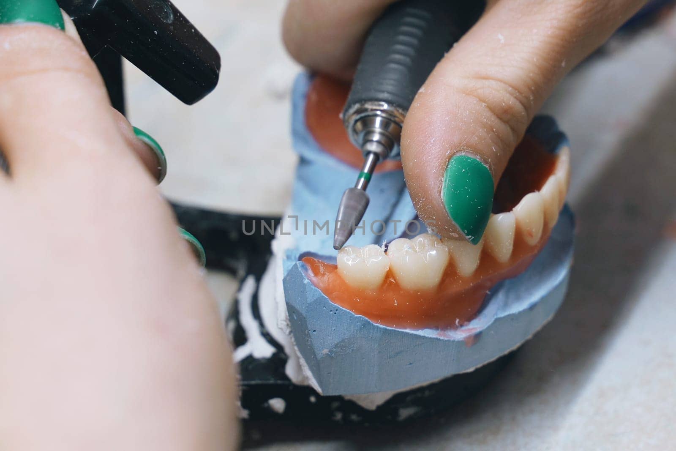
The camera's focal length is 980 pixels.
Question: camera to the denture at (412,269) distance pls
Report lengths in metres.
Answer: Depth: 0.177 metres.

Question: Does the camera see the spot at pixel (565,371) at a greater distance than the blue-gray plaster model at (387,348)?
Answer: Yes.

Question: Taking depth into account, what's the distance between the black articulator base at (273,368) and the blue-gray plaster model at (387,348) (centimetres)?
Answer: They're about 3.1 centimetres apart.

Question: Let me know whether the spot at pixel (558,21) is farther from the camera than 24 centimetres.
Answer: No.

